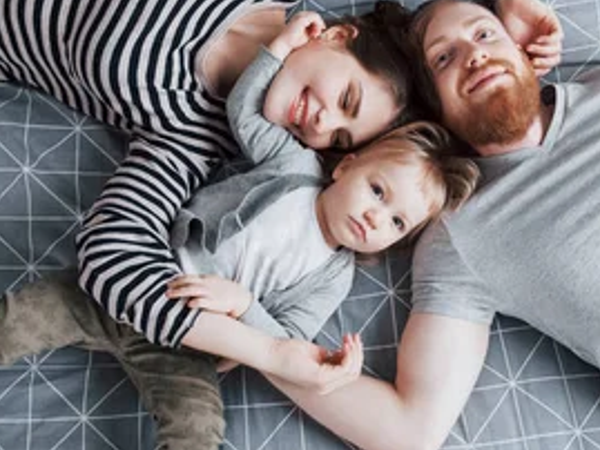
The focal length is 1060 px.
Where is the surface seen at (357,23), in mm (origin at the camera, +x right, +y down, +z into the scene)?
(79, -277, 1444)

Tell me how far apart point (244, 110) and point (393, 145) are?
20 cm

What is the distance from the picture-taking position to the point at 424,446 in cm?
132

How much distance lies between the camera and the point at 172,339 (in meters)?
1.30

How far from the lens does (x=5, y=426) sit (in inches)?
56.1

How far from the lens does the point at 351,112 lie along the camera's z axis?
4.44ft

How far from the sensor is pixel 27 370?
1.44 metres

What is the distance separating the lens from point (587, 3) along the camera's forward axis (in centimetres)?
151

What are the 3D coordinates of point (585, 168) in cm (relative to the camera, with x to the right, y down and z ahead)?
(37, -7, 135)

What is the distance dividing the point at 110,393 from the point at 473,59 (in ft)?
2.10

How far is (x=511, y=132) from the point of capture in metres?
1.33

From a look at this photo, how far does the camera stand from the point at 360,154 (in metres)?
1.38

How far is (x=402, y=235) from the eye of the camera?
4.45ft

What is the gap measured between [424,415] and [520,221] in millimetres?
273

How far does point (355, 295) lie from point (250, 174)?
215 millimetres

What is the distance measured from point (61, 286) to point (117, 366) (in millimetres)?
136

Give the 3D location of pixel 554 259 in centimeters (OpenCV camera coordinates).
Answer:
(32, 4, 131)

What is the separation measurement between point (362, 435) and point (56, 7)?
0.69m
